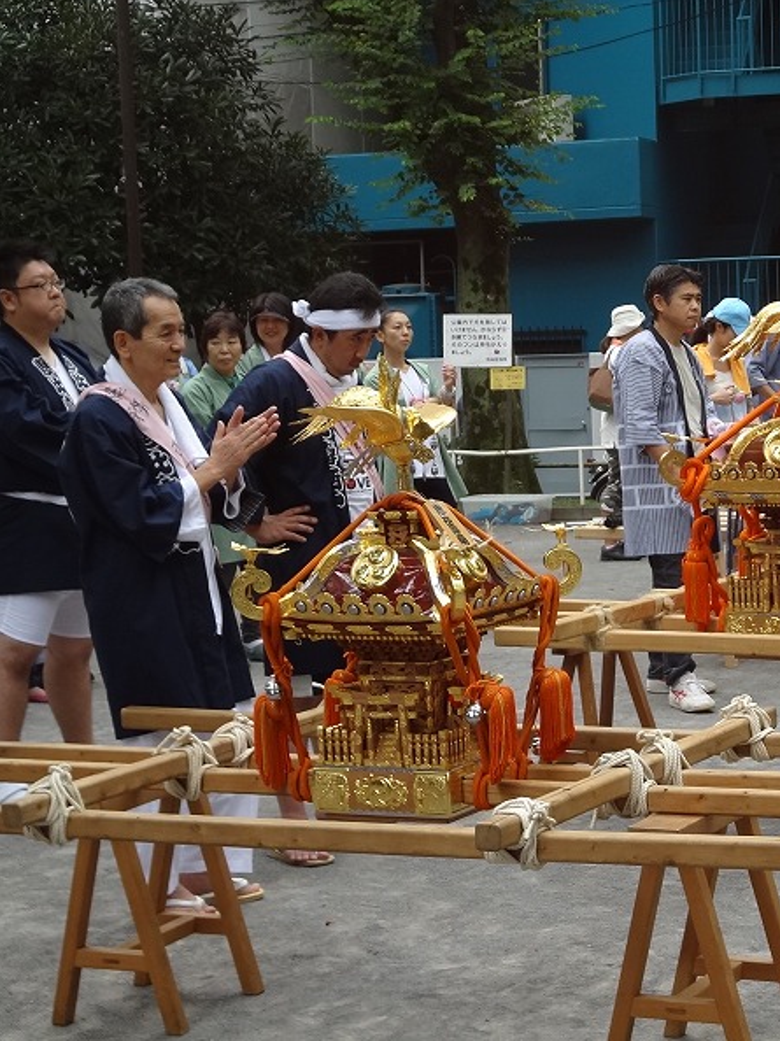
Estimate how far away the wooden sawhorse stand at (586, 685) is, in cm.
679.1
